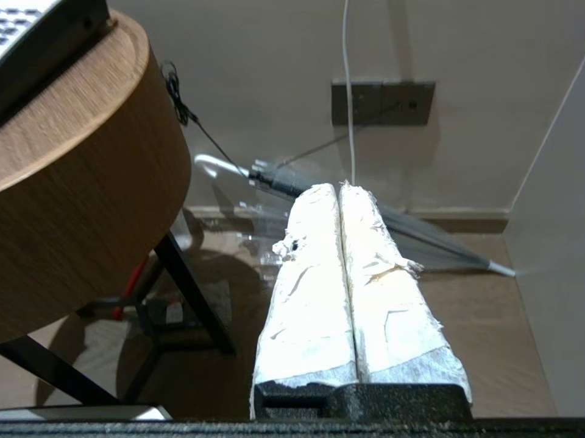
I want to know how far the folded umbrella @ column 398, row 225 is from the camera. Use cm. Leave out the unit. 81.6
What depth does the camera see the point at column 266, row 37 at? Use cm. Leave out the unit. 61.9
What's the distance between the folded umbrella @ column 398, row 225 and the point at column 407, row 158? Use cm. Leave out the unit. 13.9
